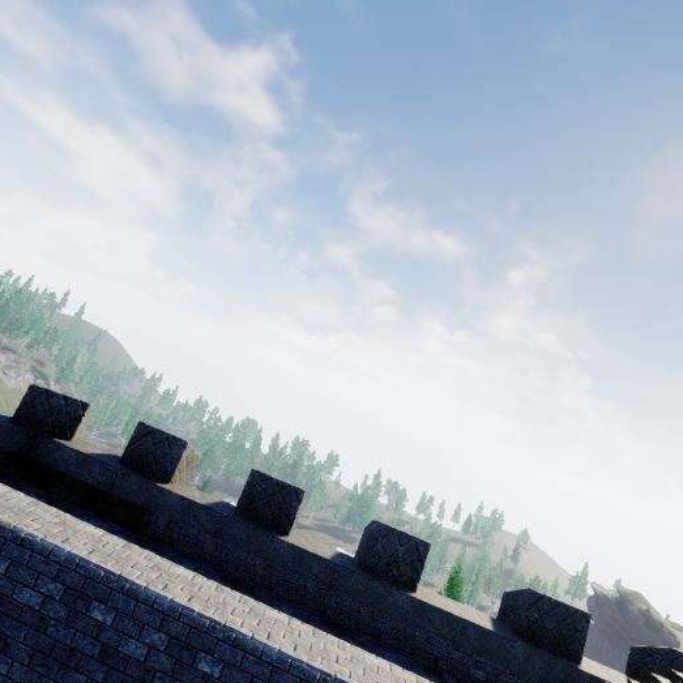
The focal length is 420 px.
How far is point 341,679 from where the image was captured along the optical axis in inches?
204

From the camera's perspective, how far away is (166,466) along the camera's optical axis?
995 cm

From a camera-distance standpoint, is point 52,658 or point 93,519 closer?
point 52,658

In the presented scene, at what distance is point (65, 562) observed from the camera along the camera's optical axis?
5548mm

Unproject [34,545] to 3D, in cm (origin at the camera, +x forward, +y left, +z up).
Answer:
(561, 397, -264)

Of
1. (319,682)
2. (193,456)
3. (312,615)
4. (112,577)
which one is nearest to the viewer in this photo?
(319,682)

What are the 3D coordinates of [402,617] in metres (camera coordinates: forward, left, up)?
(8.82, -1.28, -5.67)

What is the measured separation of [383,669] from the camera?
575 centimetres

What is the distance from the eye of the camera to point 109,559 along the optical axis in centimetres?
578

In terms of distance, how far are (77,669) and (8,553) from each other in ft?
5.54

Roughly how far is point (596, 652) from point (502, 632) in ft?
328

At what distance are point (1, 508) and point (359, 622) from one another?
679 cm

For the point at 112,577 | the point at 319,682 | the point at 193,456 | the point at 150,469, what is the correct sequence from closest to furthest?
1. the point at 319,682
2. the point at 112,577
3. the point at 150,469
4. the point at 193,456

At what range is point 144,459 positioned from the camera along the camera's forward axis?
1001cm

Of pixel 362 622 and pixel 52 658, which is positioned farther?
pixel 362 622

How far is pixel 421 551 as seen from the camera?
9333 mm

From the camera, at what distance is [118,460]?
1024 centimetres

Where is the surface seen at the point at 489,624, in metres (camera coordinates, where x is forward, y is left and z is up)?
(8.98, -3.11, -5.96)

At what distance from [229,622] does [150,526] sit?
487 centimetres

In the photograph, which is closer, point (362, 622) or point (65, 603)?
point (65, 603)

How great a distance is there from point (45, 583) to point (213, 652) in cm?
233

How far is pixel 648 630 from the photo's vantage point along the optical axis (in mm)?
79449

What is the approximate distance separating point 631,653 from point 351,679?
845 centimetres
